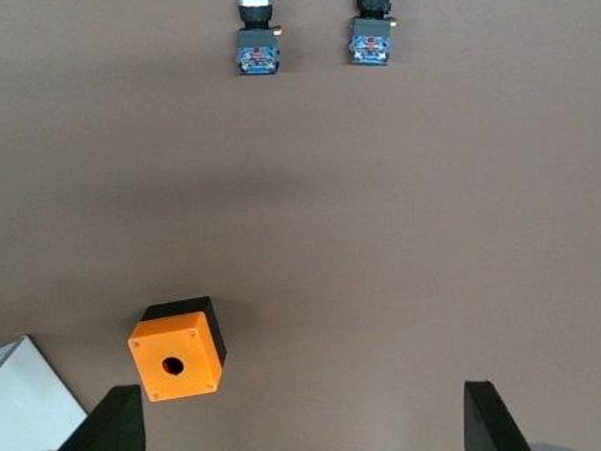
the orange box real width	8.9 cm
the orange box depth	54.3 cm
